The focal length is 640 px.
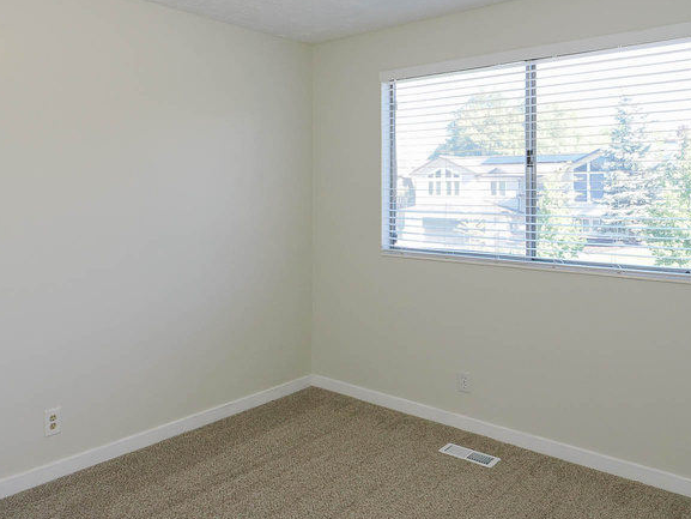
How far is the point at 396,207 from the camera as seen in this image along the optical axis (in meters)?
4.40

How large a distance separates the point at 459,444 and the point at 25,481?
92.6 inches

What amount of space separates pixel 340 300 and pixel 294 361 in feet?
1.87

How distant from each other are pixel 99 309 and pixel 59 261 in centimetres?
37

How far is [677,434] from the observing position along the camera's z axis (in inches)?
133

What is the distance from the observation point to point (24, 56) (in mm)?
2951

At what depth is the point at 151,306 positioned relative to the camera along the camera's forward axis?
3.73m

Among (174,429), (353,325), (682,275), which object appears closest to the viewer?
(682,275)

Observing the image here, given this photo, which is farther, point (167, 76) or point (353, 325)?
point (353, 325)

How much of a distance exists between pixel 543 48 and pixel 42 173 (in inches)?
110

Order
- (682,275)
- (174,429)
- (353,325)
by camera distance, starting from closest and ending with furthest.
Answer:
(682,275) < (174,429) < (353,325)

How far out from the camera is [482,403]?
406 centimetres

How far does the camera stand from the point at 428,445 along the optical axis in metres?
3.89

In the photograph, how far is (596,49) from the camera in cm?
340

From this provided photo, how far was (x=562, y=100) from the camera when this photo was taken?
141 inches

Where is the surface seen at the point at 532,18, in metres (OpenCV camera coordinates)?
(1.06, -1.38, 3.60)

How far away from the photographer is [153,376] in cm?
378

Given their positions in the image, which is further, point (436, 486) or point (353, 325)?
point (353, 325)

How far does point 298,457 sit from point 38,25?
268cm

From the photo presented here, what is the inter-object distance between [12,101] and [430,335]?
9.24ft

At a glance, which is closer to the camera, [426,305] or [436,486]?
[436,486]

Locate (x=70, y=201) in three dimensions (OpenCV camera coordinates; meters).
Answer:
(-1.45, -0.30, 3.23)

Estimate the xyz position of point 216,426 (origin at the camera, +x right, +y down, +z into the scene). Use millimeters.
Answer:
(-823, 1029, 4091)
